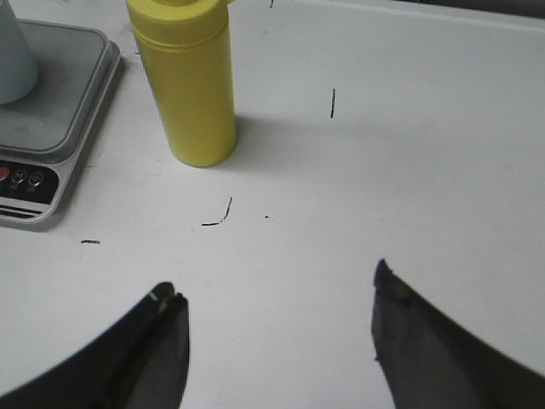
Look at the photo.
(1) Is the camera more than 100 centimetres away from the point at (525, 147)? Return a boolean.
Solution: False
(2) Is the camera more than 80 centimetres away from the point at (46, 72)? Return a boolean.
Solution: False
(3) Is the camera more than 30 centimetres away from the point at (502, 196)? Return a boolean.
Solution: True
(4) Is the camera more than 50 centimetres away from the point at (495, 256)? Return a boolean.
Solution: False
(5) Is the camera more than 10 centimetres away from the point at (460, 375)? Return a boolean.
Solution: False
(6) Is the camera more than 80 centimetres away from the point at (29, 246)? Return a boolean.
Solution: False
